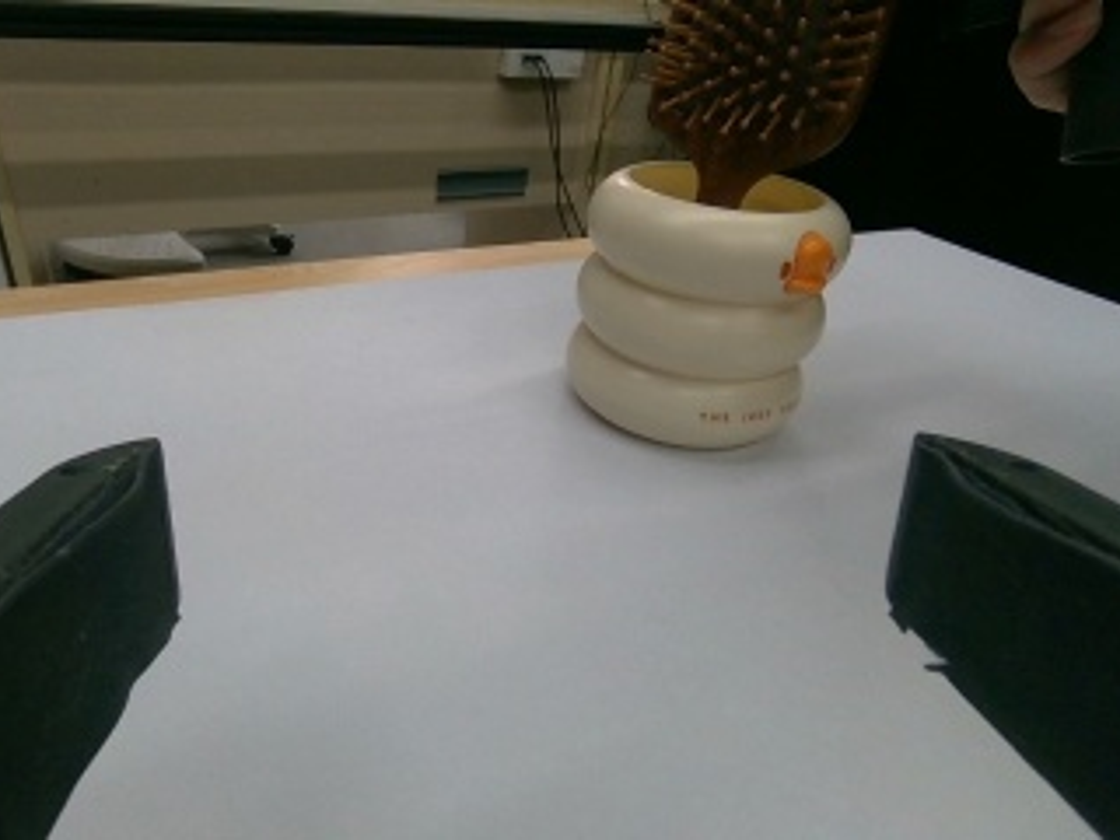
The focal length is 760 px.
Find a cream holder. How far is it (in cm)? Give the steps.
Location: (705, 274)
Edge pixels: (578, 285), (819, 327)
Size in the image = √((819 − 578)² + (327 − 285)²) = 245 px
True size ≈ 9.6 cm
Depth = focal length × true size / size in the image = 760 × 9.6 / 245 = 29.8 cm
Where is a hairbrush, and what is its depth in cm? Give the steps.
Location: (764, 68)
Edge pixels: (652, 103), (862, 103)
Size in the image = 862 − 652 = 210 px
True size ≈ 7.6 cm
Depth = focal length × true size / size in the image = 760 × 7.6 / 210 = 27.5 cm
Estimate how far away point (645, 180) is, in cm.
32.2
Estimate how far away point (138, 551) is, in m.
0.08
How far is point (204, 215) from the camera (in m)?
1.42
